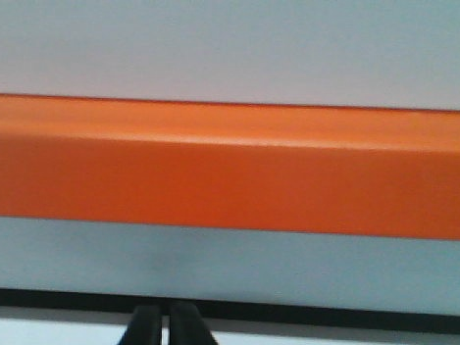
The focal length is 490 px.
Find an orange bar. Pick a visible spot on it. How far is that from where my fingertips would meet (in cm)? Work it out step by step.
Where the fingertips would meet: at (167, 340), depth ~ 12.0 cm
Orange bar: at (329, 171), depth ~ 10.1 cm
Ahead = object depth - fingertip depth = 10.1 - 12.0 = -1.9 cm
Right of the fingertips ~ 3.3 cm
Down from the fingertips ~ -4.0 cm
Straight-line distance = sqrt(ahead**2 + right**2 + down**2) = sqrt((-1.9)**2 + 3.3**2 + (-4.0)**2) = 5.5 cm
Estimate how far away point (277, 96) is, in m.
0.11
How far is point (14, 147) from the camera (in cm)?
10.5
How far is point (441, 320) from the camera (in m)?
0.15
